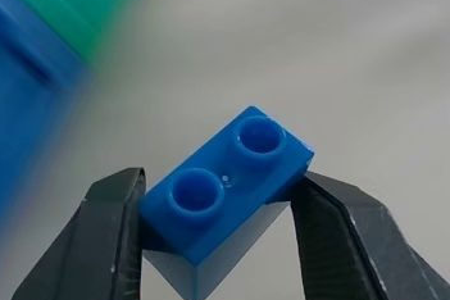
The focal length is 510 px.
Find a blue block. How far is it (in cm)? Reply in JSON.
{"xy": [218, 200], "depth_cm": 8.9}
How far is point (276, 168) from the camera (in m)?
0.094
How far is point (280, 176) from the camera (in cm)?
9.3
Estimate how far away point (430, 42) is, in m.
0.225
